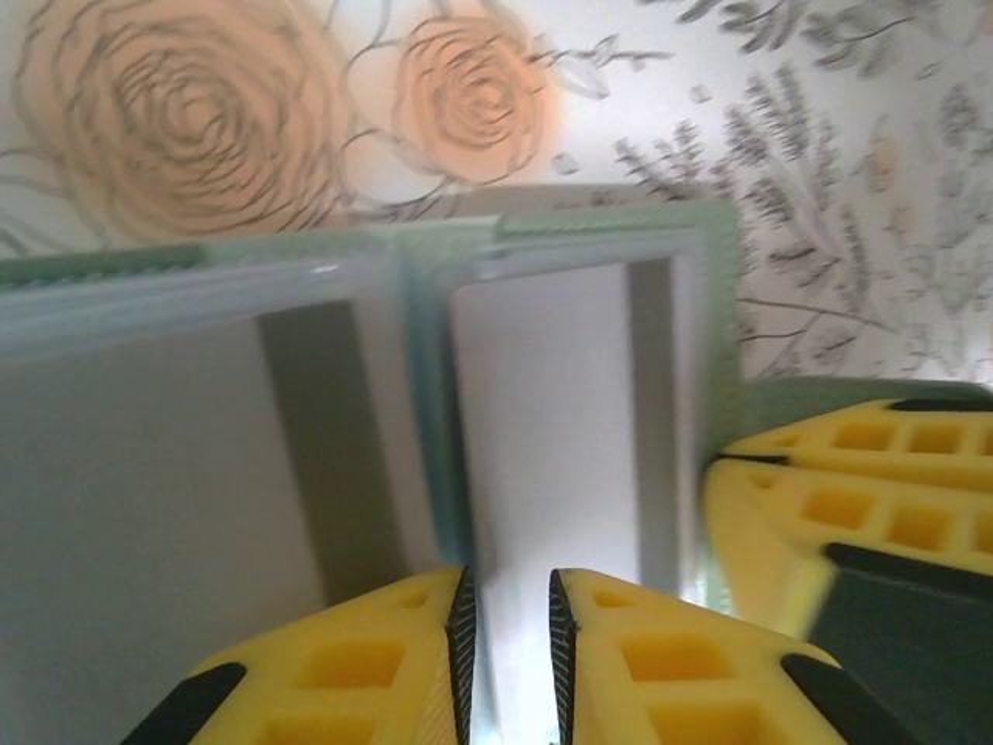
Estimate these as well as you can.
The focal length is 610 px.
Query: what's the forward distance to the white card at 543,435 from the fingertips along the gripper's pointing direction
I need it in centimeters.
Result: About 2.0 cm.
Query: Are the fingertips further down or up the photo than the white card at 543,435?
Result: Down.
